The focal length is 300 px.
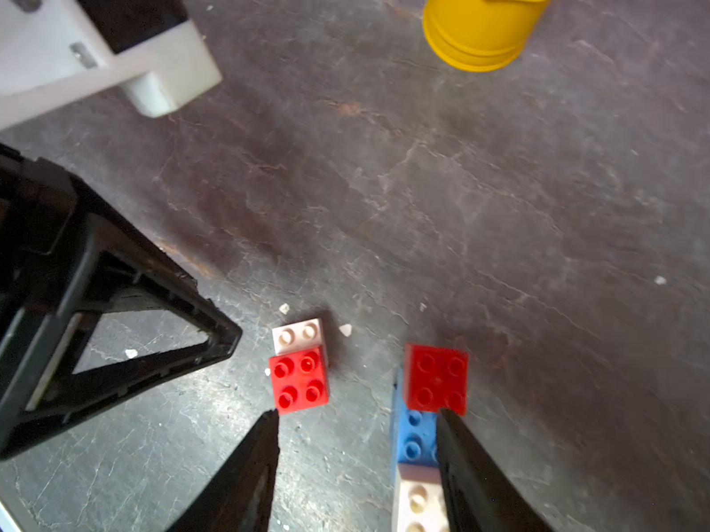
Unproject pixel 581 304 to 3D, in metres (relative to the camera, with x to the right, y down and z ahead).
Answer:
(0.171, 0.027, 0.226)

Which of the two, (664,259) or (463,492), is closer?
(463,492)

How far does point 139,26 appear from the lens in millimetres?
96

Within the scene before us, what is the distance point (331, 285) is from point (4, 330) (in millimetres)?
168

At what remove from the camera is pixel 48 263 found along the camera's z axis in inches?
3.66

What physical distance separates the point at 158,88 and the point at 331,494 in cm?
23.6

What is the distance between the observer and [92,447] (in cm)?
21.2

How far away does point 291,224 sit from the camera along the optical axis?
235 millimetres

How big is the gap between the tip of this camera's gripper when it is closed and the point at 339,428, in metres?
0.132

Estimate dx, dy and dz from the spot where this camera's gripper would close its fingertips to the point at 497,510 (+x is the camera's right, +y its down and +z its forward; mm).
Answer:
(28, -4, -36)

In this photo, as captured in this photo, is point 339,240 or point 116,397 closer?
point 116,397

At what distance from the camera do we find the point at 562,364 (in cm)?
22.0

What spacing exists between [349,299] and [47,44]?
0.185 m

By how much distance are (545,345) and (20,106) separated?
0.288 m

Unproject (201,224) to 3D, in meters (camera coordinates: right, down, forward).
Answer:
(-0.121, -0.031, 0.235)

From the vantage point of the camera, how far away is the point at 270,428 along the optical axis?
8.8 cm

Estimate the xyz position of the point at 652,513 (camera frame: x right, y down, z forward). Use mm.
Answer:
(202, 157, 206)

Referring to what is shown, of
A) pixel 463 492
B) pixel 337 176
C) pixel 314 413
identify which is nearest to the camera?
pixel 463 492

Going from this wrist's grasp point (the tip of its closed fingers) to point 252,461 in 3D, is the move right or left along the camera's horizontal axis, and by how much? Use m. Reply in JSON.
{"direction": "left", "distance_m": 0.025}

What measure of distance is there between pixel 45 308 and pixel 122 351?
174mm

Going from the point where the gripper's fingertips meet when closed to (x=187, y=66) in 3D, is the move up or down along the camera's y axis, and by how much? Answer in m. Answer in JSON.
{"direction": "up", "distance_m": 0.118}

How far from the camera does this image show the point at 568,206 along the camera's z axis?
0.776ft

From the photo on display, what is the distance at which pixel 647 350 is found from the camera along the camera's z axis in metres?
0.221

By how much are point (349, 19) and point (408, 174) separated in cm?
14.4

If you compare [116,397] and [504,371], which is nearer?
[116,397]

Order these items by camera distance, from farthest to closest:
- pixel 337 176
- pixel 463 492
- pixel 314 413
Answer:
pixel 337 176 → pixel 314 413 → pixel 463 492

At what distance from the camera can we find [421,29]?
0.851 ft
